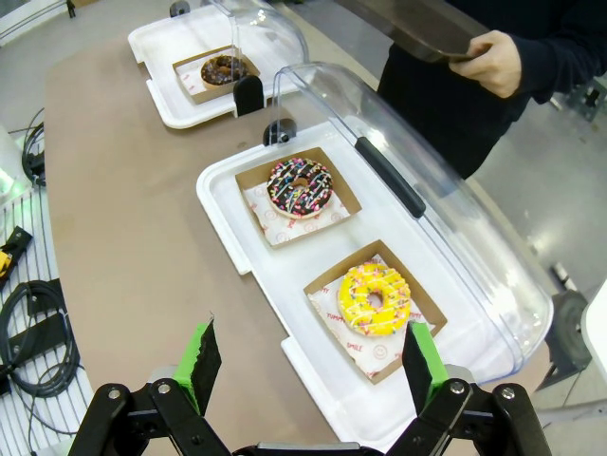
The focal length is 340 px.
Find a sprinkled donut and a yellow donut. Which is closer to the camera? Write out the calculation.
Sprinkled donut: pixel (300, 184), depth ~ 48.0 cm
Yellow donut: pixel (367, 279), depth ~ 41.9 cm
Depths: 41.9 < 48.0
Closer: yellow donut
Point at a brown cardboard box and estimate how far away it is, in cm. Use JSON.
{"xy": [429, 308], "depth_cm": 41.7}
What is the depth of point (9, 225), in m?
0.606
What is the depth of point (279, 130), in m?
0.490
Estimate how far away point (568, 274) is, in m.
1.527
